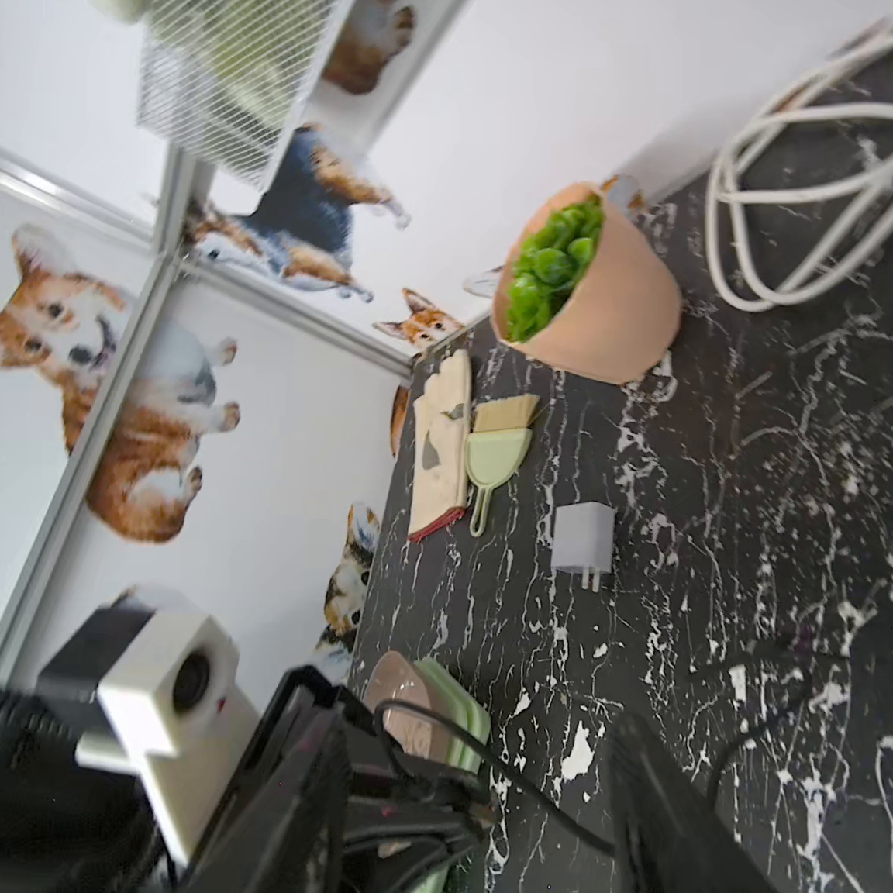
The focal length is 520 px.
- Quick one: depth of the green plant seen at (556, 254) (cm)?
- The green plant seen at (556, 254) sits about 37.8 cm away.
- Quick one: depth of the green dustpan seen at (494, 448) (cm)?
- The green dustpan seen at (494, 448) sits about 62.6 cm away.
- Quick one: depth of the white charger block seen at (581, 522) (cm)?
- The white charger block seen at (581, 522) sits about 44.1 cm away.
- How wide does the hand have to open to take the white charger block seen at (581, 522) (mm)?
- My estimate is 52 mm.
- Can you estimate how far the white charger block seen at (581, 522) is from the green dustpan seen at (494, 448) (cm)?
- 20.6 cm
